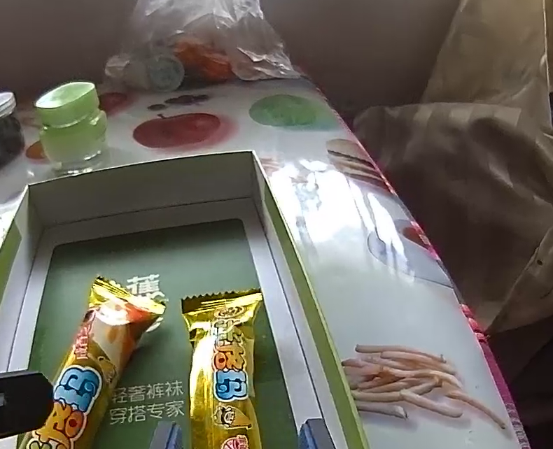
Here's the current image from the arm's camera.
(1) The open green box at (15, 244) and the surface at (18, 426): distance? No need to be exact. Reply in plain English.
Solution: 14 cm
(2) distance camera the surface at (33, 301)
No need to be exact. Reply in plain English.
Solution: 21 cm or so.
